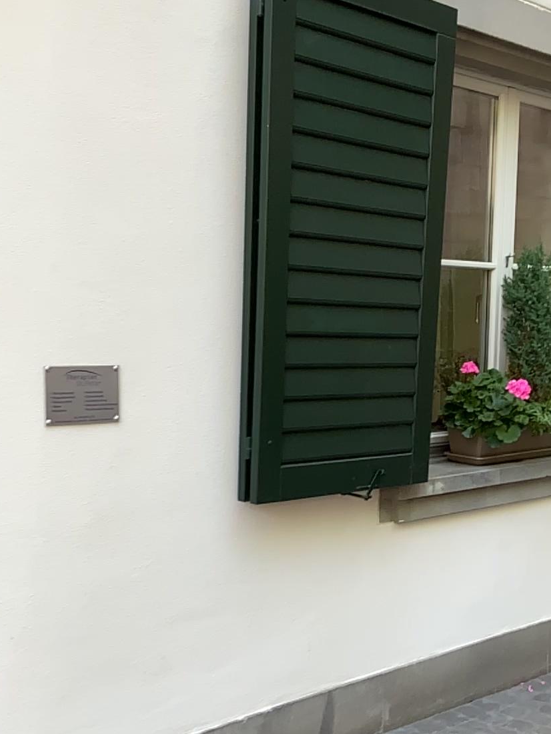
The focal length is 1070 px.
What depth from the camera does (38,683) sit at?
8.83ft

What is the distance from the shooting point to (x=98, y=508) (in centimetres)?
279

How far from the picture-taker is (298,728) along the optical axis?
3318 millimetres

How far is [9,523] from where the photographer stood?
262 centimetres

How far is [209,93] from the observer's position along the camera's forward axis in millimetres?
2967

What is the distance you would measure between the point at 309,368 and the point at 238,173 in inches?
23.0

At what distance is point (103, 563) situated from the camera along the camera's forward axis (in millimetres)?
2810

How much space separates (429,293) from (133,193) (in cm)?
108

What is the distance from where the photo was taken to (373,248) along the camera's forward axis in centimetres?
328

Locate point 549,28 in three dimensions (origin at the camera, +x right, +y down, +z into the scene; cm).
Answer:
(102, -126, 404)

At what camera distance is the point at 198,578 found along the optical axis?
9.96ft

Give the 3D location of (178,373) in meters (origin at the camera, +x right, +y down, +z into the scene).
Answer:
(-0.26, 0.02, 2.95)

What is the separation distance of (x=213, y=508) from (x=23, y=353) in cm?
75

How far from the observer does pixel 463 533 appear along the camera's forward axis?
3838 millimetres

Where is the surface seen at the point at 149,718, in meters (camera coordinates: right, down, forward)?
(-0.35, 0.97, 2.93)

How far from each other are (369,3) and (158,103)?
2.45 feet
